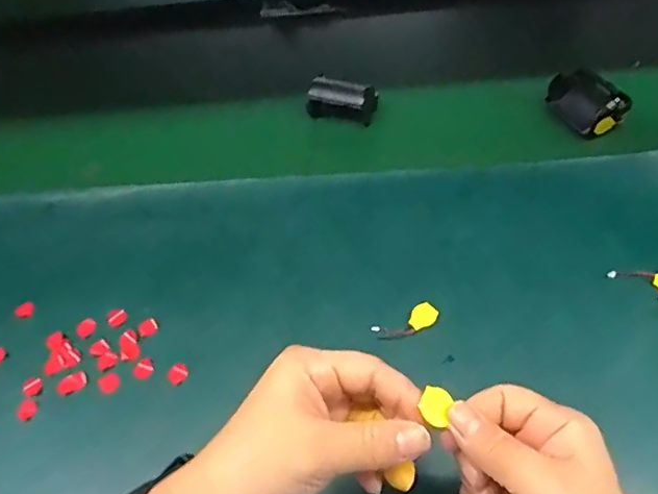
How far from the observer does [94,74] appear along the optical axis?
825 mm

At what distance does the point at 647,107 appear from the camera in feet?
1.86

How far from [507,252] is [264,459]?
0.981 feet

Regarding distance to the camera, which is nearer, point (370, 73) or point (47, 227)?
point (47, 227)

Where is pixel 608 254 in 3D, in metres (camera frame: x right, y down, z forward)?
(0.238, 0.007, 0.480)

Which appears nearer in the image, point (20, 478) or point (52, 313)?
point (20, 478)

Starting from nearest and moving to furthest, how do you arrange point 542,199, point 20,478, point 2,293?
point 20,478
point 542,199
point 2,293

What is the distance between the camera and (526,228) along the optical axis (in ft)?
1.67

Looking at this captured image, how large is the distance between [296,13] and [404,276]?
0.44m

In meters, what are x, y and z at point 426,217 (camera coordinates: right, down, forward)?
(0.091, -0.028, 0.532)

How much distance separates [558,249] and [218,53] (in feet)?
1.76

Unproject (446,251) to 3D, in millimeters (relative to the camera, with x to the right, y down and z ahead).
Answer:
(104, 4, 510)

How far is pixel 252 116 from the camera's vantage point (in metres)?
0.65

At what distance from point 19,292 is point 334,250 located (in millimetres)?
303

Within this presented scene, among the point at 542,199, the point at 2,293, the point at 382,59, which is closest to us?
the point at 542,199

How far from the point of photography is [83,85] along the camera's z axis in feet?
2.72

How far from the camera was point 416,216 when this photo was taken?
0.53 metres

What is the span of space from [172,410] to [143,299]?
115 mm

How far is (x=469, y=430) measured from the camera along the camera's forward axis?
0.960ft

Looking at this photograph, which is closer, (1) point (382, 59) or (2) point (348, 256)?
(2) point (348, 256)

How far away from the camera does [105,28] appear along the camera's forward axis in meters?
0.82

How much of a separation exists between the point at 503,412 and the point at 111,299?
37.6 cm

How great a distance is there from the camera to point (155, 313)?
0.53 m
